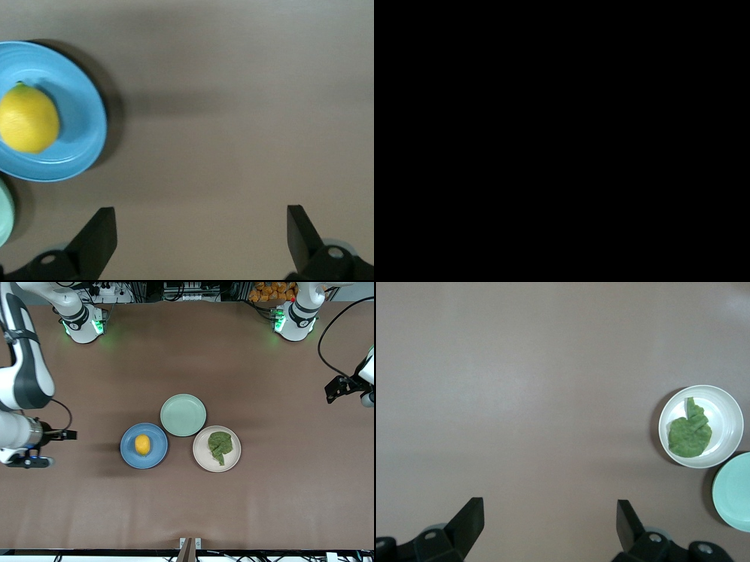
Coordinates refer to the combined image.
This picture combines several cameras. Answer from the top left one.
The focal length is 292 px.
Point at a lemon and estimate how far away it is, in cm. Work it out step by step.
Position in the image: (26, 118)
Edges: (2, 96), (50, 144)
Span in the image = sqrt((50 - 2)^2 + (144 - 96)^2) = 68 px
True span: about 7.8 cm
Distance = focal length * true span / span in the image = 292 * 7.8 / 68 = 33.5 cm
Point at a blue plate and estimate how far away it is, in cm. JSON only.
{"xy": [78, 102], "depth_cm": 38.5}
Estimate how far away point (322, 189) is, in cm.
43.8
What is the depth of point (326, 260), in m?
0.10
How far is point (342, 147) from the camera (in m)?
0.41
